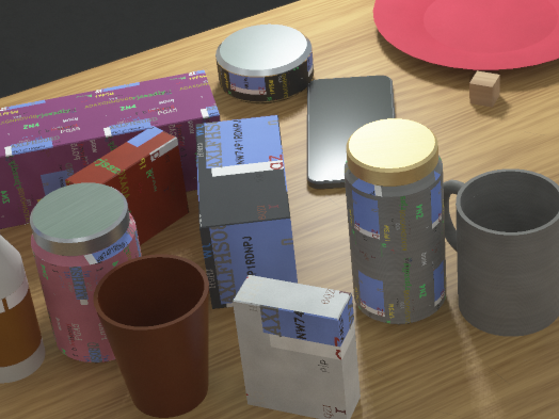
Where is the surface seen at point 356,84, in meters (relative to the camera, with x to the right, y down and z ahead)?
(0.068, -0.109, 1.288)

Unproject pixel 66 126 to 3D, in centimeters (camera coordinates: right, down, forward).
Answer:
(-16.7, -6.5, 116.7)

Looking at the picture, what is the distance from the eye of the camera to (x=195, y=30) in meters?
2.893

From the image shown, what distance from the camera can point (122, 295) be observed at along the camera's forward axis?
0.993m

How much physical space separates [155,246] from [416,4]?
400mm

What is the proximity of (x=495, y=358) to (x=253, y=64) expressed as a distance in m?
0.392

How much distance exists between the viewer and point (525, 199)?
1040 mm

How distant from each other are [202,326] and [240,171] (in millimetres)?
162

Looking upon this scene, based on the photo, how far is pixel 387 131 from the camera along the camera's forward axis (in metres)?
0.997

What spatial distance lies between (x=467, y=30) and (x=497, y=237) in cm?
42.0

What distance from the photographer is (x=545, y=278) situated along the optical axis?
1.003 metres

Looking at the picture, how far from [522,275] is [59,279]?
0.312 meters

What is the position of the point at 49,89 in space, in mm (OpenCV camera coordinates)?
(-207, -109, 1343)

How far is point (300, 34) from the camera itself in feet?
4.304

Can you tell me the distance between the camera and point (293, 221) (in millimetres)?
1155

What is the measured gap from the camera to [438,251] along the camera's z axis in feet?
3.343

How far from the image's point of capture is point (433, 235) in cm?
100.5
